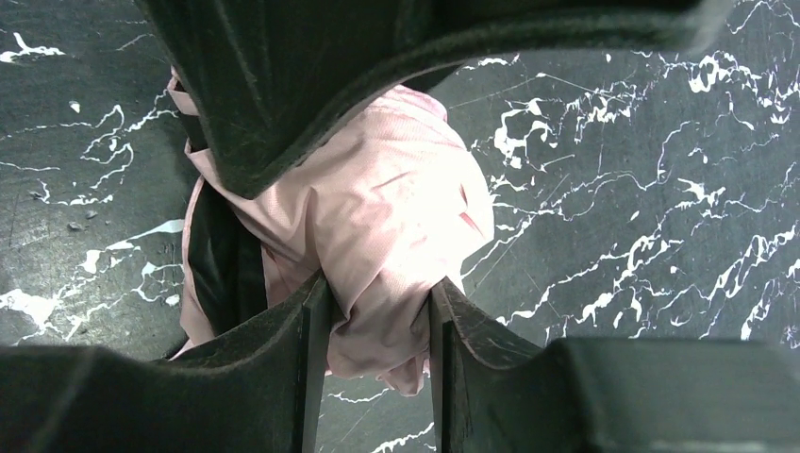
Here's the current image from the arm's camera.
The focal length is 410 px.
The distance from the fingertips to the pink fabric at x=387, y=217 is 3.4 cm.
